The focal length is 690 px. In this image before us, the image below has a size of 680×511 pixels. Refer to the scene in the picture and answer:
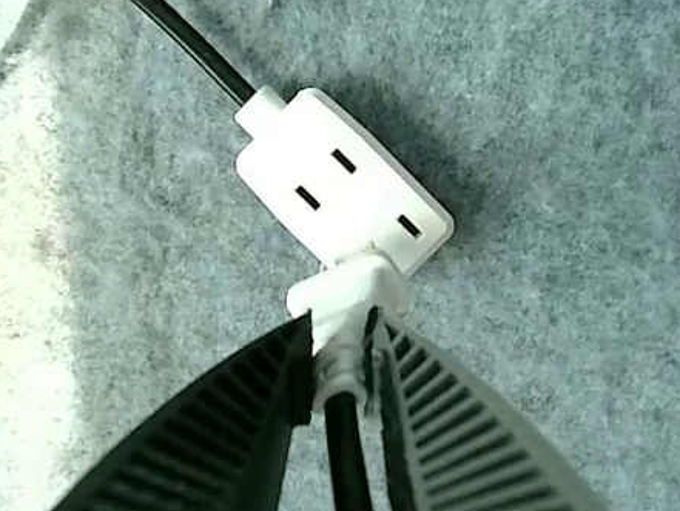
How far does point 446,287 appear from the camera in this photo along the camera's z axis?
190mm

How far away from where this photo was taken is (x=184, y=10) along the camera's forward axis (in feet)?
0.561

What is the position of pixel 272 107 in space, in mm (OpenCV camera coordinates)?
(-16, -35, 163)

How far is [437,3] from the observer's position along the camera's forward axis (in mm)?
162

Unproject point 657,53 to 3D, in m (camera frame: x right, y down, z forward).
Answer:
(0.073, -0.047, 0.159)

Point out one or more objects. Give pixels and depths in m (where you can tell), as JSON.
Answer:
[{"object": "black cord", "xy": [353, 487]}, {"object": "white outlet socket", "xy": [341, 184], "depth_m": 0.161}, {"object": "white plug", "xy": [350, 289]}]

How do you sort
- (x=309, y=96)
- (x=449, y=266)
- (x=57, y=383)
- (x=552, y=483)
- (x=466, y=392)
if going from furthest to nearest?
1. (x=57, y=383)
2. (x=449, y=266)
3. (x=309, y=96)
4. (x=466, y=392)
5. (x=552, y=483)

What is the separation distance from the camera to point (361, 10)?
0.541ft

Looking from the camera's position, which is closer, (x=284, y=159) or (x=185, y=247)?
(x=284, y=159)

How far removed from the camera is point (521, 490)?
8.6cm

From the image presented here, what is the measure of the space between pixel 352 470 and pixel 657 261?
0.355ft

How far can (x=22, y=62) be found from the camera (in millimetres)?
183

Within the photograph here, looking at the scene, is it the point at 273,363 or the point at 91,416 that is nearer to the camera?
the point at 273,363

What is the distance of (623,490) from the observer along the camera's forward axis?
0.680ft

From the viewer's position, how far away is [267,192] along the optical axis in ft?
0.543

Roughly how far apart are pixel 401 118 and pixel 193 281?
2.99 inches

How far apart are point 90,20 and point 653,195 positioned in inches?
5.81

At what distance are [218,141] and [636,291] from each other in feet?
0.383
